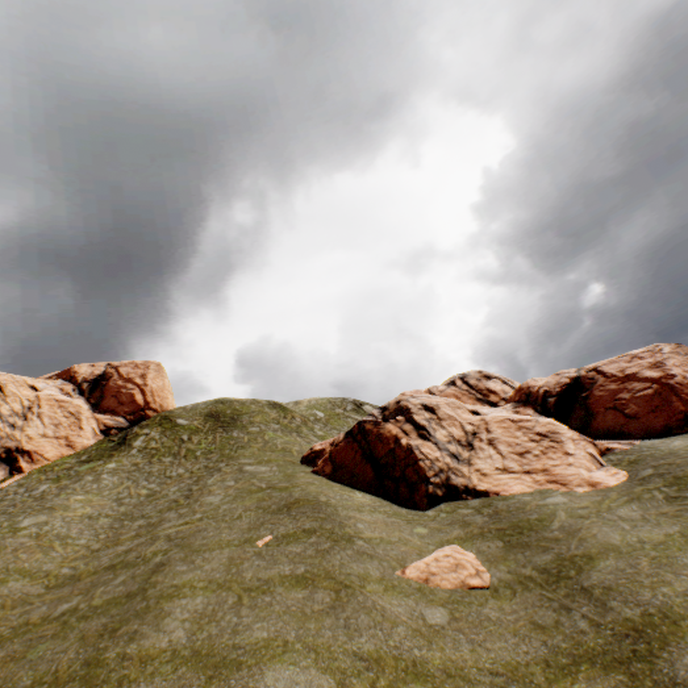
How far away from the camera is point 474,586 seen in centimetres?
1339

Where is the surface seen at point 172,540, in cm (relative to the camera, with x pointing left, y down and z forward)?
(782, 902, 1869)

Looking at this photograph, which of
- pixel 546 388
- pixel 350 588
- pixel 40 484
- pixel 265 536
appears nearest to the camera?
pixel 350 588

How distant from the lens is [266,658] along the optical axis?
395 inches

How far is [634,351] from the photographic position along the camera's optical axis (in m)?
27.4

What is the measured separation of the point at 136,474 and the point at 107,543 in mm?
11294

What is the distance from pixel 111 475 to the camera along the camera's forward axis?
3102 centimetres

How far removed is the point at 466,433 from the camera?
2528 centimetres

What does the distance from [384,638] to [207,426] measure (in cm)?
3166

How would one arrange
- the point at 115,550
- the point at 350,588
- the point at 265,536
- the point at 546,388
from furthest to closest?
the point at 546,388
the point at 115,550
the point at 265,536
the point at 350,588

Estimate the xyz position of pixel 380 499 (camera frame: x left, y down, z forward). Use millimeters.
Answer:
(-1894, 8263, 21986)

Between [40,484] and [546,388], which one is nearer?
[546,388]

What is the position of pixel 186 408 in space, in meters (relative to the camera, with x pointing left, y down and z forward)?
(17.69, 7.42, 46.21)

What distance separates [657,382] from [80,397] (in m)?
50.1

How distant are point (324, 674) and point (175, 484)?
2267 centimetres

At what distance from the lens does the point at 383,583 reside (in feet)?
44.0

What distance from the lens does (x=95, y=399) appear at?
45.4 metres

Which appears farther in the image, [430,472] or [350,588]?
[430,472]

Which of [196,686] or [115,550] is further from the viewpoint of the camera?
[115,550]

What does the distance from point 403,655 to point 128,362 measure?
47414mm

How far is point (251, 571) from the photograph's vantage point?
14.6 metres

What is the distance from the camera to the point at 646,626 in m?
9.81

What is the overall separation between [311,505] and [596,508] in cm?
1186
